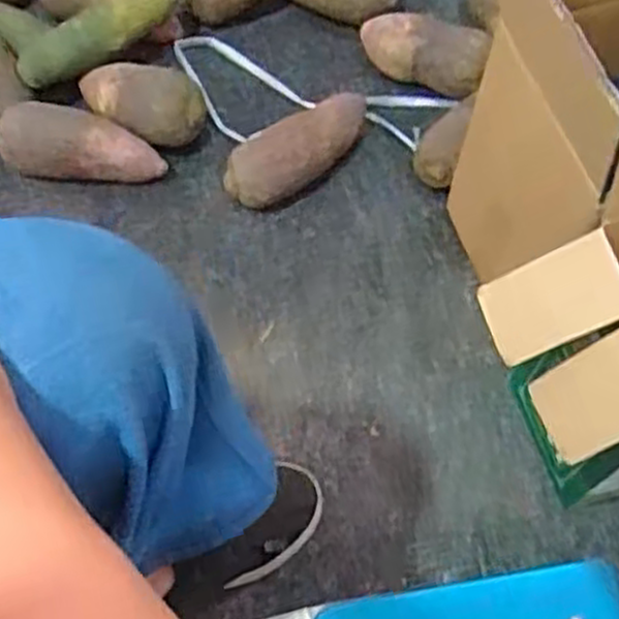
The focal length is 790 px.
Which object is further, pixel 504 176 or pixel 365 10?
pixel 365 10

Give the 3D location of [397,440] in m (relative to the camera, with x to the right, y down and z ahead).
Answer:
(0.081, 0.121, 0.728)

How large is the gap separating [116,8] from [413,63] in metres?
0.330

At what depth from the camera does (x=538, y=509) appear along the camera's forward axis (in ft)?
2.325

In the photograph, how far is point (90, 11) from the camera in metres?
0.873

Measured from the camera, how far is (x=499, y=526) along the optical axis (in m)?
0.700

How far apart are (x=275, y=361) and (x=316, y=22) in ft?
1.442

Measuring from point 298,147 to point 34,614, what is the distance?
66.4 centimetres

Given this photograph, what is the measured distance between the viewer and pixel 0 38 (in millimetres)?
870

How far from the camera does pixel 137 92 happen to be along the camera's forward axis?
850 mm

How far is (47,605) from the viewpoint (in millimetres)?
205

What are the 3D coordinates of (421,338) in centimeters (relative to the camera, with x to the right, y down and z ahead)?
(10.8, 2.9, 77.5)

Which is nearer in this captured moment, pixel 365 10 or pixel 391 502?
pixel 391 502

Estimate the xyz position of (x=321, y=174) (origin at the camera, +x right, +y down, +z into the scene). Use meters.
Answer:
(0.013, -0.145, 0.863)

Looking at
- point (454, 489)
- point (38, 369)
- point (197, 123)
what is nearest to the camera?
point (38, 369)

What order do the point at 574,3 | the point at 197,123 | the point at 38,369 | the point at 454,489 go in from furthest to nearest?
the point at 197,123 > the point at 454,489 > the point at 574,3 > the point at 38,369

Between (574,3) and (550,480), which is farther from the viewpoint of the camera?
(550,480)

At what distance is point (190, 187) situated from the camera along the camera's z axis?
0.871 metres

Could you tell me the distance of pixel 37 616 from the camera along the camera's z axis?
20.4cm

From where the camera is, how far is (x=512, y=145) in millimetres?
718

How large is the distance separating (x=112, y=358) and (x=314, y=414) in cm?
47.9

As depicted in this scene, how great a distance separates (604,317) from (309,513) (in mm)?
310

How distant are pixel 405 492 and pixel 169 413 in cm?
42.4
